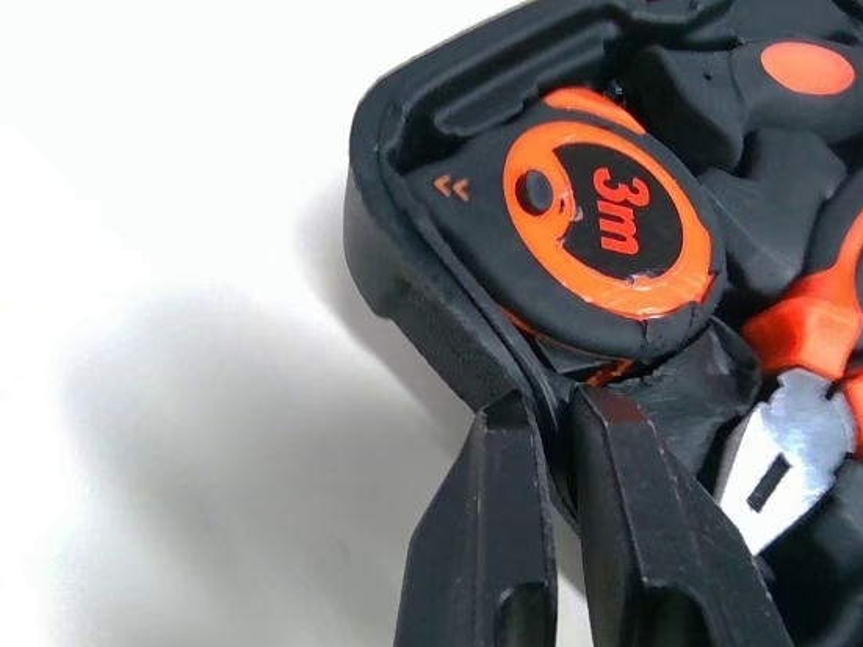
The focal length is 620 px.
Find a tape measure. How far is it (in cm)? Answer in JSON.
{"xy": [572, 215], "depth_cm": 11.4}
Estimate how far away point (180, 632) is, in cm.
10.2
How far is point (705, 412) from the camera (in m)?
0.118
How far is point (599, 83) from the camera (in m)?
0.146
